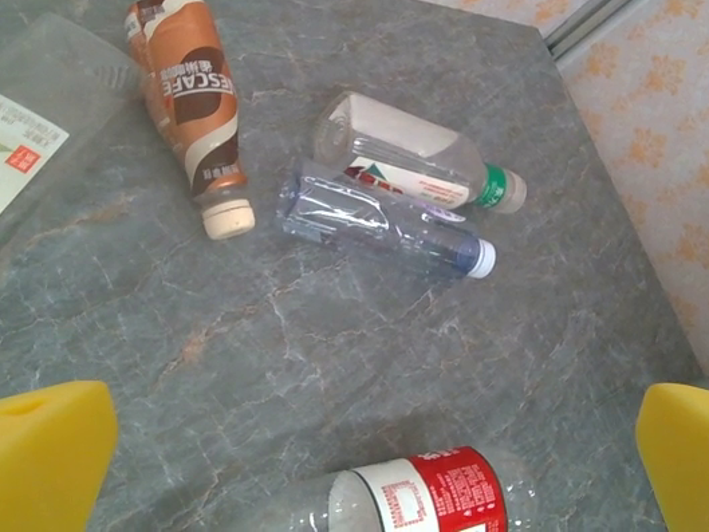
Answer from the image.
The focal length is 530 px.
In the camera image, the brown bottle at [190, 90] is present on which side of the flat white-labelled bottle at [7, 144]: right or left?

right

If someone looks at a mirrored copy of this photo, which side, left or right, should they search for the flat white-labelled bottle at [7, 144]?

right

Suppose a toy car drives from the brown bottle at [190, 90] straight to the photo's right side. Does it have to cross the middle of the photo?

yes

